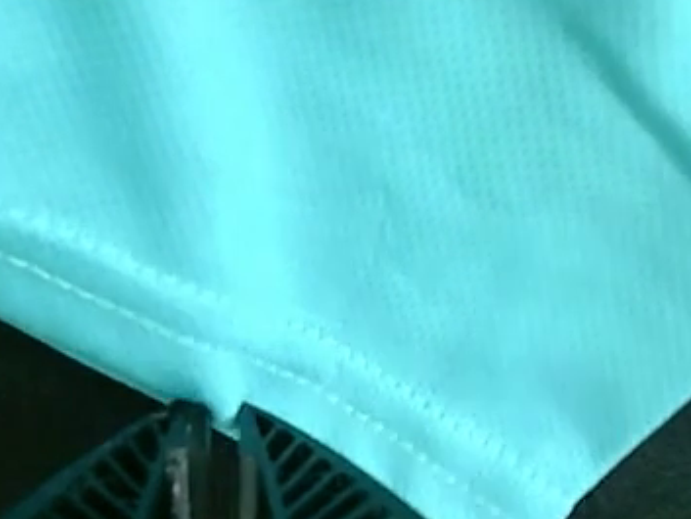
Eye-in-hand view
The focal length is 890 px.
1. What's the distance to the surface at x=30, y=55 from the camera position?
113 mm.
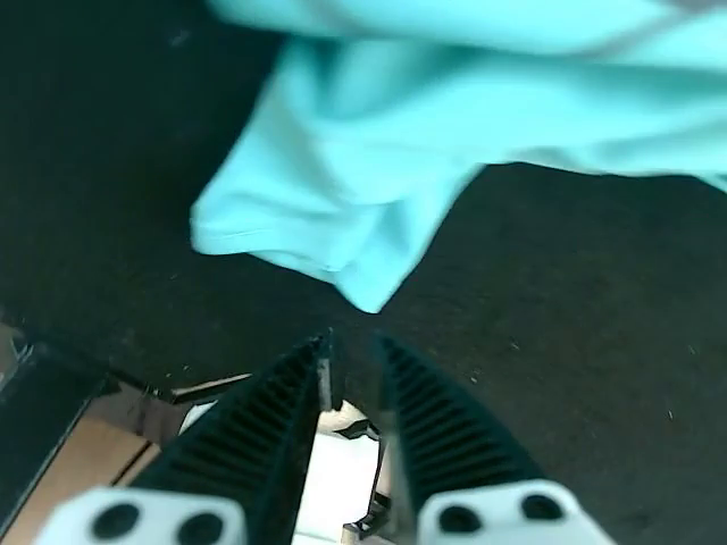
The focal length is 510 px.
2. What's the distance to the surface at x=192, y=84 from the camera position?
175 mm.
